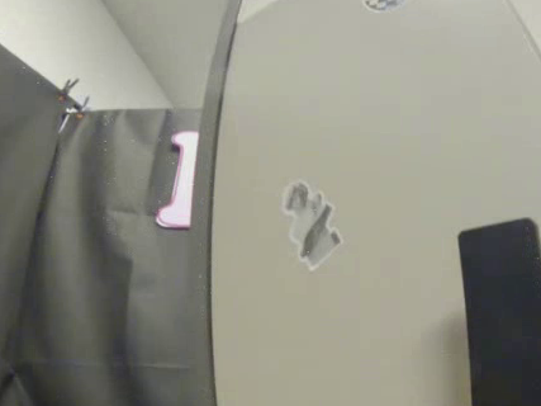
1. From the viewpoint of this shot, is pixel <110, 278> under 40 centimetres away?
no
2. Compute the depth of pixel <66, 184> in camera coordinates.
103.5 centimetres
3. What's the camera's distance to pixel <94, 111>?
121.5 centimetres
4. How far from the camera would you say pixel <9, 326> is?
76.4 centimetres
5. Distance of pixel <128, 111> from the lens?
123.2 centimetres
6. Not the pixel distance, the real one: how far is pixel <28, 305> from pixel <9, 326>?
8.0 centimetres
